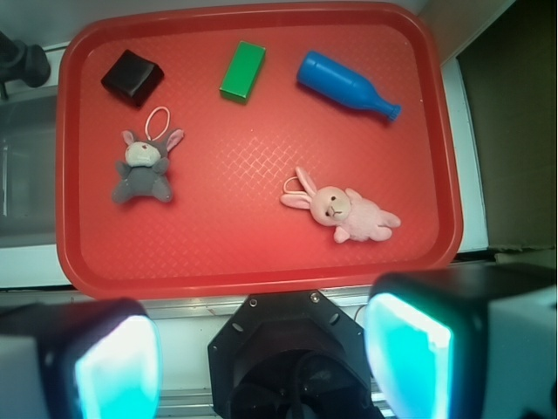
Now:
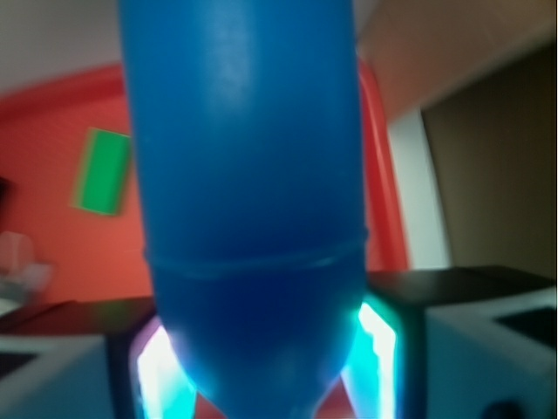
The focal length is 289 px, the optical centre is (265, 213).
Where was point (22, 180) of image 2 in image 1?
[175, 74]
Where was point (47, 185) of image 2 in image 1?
[196, 79]
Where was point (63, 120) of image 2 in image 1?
[214, 37]
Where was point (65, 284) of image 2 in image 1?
[199, 151]
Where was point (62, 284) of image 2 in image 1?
[196, 151]
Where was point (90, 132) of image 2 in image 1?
[234, 48]
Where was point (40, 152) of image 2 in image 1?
[193, 56]
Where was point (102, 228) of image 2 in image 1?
[234, 114]
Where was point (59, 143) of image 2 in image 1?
[209, 52]
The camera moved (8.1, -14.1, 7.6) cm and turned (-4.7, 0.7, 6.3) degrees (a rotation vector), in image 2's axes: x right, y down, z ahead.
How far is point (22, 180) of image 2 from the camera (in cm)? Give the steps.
Same point in image 1: (175, 74)
Lens distortion: too large to triangulate
Depth ≈ 22.5 cm
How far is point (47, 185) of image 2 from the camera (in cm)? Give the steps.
Same point in image 1: (196, 79)
Lens distortion: too large to triangulate
Depth ≈ 22.6 cm
